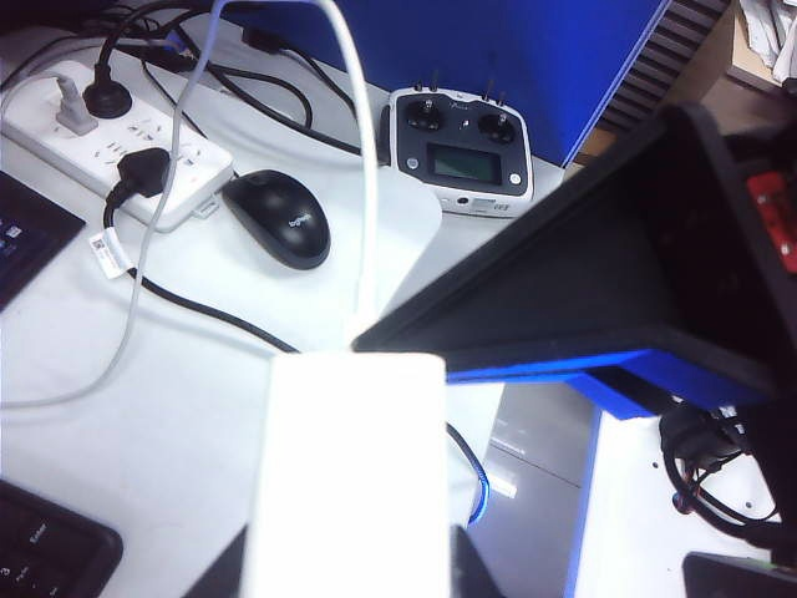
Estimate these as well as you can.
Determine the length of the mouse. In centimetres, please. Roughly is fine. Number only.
10
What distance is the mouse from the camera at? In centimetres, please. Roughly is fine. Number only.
46
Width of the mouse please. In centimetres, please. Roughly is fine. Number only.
6
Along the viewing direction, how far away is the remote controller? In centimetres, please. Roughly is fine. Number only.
63
